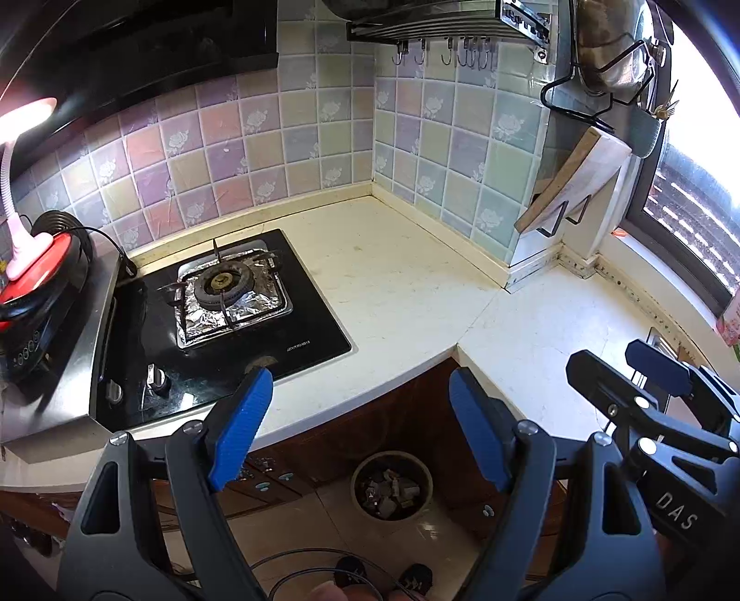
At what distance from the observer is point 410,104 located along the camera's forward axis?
2.036 feet

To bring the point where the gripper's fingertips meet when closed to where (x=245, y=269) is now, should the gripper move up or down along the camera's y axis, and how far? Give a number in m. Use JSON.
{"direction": "up", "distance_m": 0.091}

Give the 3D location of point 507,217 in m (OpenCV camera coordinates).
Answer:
(0.292, -0.157, 0.510)

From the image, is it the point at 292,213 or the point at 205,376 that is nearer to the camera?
the point at 205,376

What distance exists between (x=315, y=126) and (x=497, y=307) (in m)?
0.673

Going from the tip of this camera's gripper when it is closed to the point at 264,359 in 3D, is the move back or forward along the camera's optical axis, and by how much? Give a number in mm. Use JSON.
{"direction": "forward", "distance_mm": 317}

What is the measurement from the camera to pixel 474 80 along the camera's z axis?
0.433 meters

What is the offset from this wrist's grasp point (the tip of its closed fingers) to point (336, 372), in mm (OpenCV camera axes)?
(-40, 87, 308)

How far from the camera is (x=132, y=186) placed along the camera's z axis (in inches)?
21.46

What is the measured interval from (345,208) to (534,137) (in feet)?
1.922

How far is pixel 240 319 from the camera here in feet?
1.647

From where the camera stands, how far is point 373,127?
2.562ft

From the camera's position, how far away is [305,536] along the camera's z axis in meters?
0.746

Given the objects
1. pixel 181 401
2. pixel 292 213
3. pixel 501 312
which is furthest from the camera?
pixel 292 213

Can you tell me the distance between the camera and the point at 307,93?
636 mm

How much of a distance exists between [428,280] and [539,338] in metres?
0.268

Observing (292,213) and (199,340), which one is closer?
(199,340)

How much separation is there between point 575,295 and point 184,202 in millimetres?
1071

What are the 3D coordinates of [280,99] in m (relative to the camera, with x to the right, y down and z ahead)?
(-0.222, -0.528, 0.613)

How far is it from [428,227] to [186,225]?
0.685 meters

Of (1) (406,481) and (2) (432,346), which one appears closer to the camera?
(2) (432,346)

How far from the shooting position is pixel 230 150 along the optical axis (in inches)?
25.12

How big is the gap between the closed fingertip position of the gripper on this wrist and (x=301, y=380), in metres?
0.326

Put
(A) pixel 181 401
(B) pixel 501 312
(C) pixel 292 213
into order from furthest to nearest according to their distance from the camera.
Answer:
(C) pixel 292 213 > (B) pixel 501 312 > (A) pixel 181 401

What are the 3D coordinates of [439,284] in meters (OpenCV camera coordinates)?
(0.163, -0.023, 0.594)

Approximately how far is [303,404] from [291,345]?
111 millimetres

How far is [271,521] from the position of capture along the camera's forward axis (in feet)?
2.548
